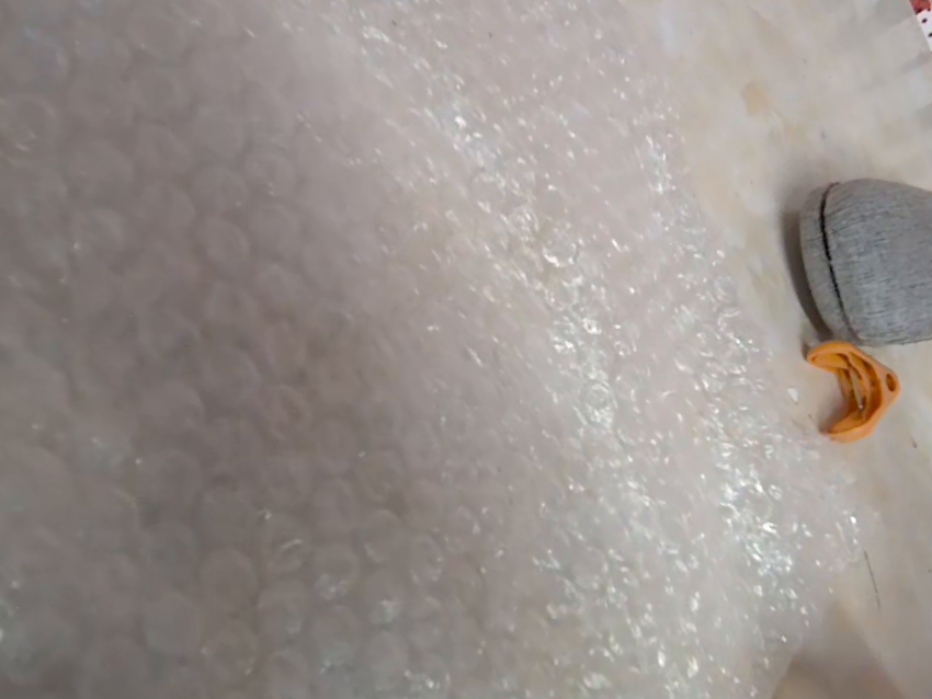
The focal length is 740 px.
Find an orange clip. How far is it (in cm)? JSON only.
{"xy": [868, 381], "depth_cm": 28.6}
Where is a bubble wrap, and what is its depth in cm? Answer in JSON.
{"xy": [131, 364], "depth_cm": 11.9}
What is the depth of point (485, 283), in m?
0.174
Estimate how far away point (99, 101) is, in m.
0.124
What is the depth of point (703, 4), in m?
0.277
